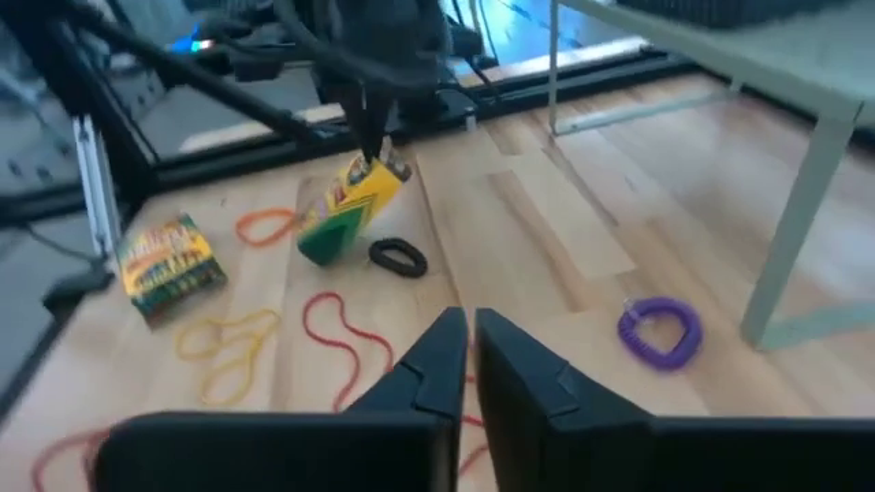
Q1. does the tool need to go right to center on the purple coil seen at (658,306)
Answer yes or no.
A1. yes

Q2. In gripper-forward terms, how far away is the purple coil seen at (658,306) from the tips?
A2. 16.1 cm

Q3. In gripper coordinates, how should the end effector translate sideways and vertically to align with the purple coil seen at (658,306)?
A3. 13.6 cm right; 8.1 cm down

